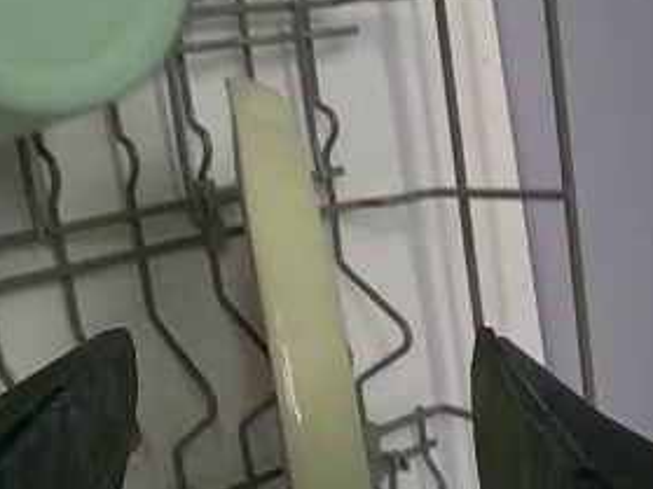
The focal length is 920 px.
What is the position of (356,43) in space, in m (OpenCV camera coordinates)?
(0.013, -0.088, 0.401)

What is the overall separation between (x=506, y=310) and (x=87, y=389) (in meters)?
0.36

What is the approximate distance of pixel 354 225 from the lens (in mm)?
404

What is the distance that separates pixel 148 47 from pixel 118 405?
0.281 feet

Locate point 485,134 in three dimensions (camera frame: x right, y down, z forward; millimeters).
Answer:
(77, -53, 447)

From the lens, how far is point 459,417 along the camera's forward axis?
0.44m

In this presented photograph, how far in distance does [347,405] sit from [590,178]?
11.19 inches

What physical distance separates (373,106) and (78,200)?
141mm

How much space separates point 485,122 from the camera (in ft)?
1.47

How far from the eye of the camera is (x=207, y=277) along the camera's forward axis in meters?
0.36

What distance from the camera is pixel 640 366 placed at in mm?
435

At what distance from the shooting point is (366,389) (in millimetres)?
411

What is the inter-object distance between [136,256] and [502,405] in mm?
242

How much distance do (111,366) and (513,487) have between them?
60 millimetres

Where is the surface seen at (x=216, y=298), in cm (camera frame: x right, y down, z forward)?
(-4.3, 2.1, 36.2)

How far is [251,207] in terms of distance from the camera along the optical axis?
0.648ft

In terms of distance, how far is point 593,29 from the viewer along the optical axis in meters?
0.41

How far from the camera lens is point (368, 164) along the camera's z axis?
0.41 metres
